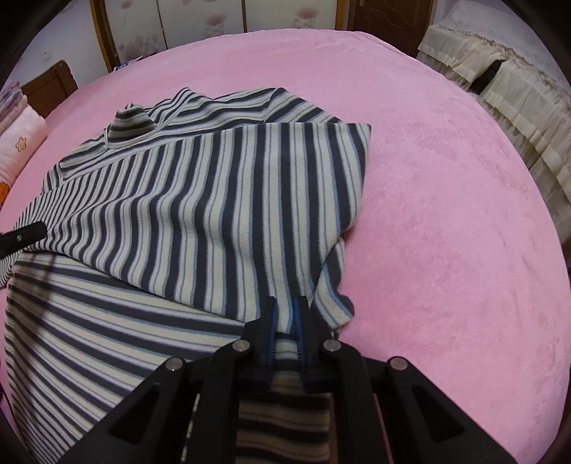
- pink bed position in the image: (446, 214)
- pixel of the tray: not in the image
